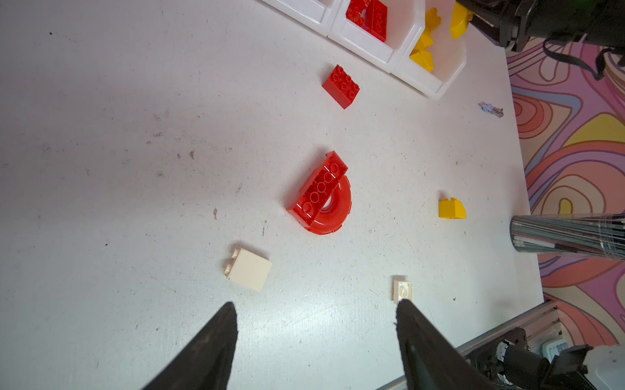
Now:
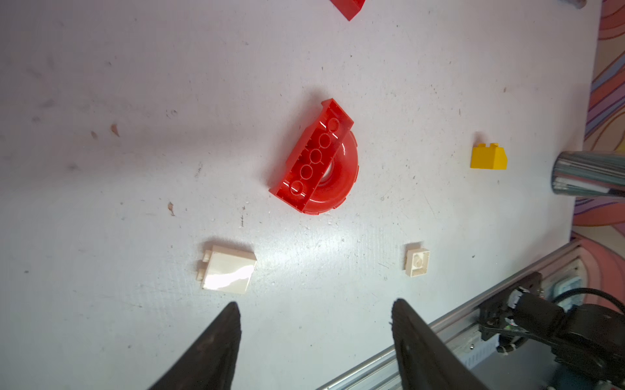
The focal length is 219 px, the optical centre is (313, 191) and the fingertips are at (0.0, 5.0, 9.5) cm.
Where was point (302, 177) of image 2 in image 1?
[311, 200]
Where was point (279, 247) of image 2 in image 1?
[289, 259]
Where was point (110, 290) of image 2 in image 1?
[157, 272]
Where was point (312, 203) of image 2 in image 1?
[316, 224]
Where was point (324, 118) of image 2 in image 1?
[327, 163]
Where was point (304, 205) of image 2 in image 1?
[311, 224]
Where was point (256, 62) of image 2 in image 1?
[285, 126]
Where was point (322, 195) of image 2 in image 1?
[324, 219]
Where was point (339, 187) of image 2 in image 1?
[336, 215]
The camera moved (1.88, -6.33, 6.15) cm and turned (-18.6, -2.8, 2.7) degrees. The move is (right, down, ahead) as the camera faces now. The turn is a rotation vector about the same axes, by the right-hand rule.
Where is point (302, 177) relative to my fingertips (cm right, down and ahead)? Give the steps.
Match in image 1: (311, 200)
Lens distortion: small
Without the rotation = (311, 200) rotated by (18.6, 2.8, -2.7) degrees = (321, 127)
Parallax in y = 127 − 177 = -50 px
Pixels from centre = 127 − 191 = -64 px
Depth = (focal length × move down − pixels from centre × move ahead) ÷ parallax = (219 × (-6.33) − (-64) × 6.15) ÷ (-50) = (-1386.27 − (-393.6)) ÷ (-50) = -992.67 ÷ (-50) = 19.9 cm
Right of the camera = (x − centre x) × depth ÷ focal length = (302 − 313) × 19.9 ÷ 219 = -1.0 cm
Down from the camera = (y − centre y) × depth ÷ focal length = (177 − 191) × 19.9 ÷ 219 = -1.3 cm
Offset = (right, down, depth) − fingertips = (-1.0, -1.3, 19.9) − (0.0, 5.0, 9.5) = (-1.0, -6.3, 10.4) cm
If I closed now, would that point be between the fingertips? no
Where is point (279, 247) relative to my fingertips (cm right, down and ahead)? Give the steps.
Match in image 1: (289, 259)
Lens distortion: small
Without the rotation = (289, 259) rotated by (18.6, 2.8, -2.7) degrees = (302, 186)
Parallax in y = 186 − 247 = -61 px
Pixels from centre = 186 − 191 = -5 px
Depth = (focal length × move down − pixels from centre × move ahead) ÷ parallax = (219 × (-6.33) − (-5) × 6.15) ÷ (-61) = (-1386.27 − (-30.75)) ÷ (-61) = -1355.52 ÷ (-61) = 22.2 cm
Right of the camera ≈ -3.4 cm
Down from the camera ≈ 5.4 cm
Offset = (right, down, depth) − fingertips = (-3.4, 5.4, 22.2) − (0.0, 5.0, 9.5) = (-3.4, 0.4, 12.7) cm
If I closed now, would that point be between the fingertips? no
